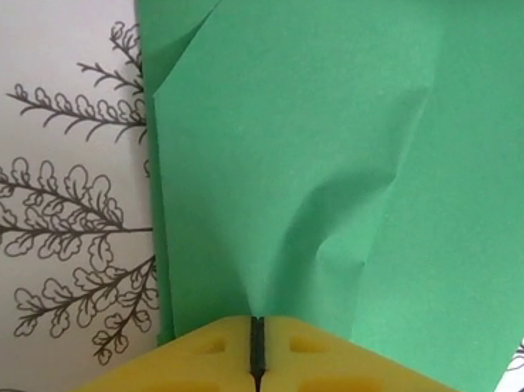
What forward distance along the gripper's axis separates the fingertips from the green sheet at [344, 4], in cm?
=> ~2.4 cm.
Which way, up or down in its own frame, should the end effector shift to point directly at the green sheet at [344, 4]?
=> Up.
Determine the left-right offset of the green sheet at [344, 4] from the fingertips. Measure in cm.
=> Right 1.4 cm.
